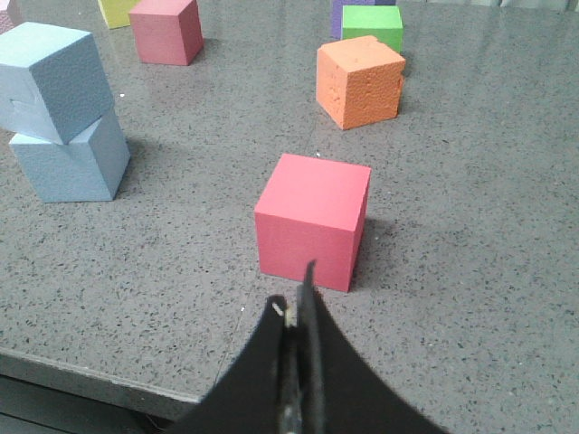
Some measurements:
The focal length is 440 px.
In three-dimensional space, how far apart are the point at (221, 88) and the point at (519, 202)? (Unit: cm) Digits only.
32.0

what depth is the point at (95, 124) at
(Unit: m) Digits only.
0.343

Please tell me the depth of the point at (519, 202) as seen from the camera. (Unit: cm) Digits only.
35.1

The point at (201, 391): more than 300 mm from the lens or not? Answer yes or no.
No.

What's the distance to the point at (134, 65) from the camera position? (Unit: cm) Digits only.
54.0

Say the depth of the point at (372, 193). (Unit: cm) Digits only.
36.3

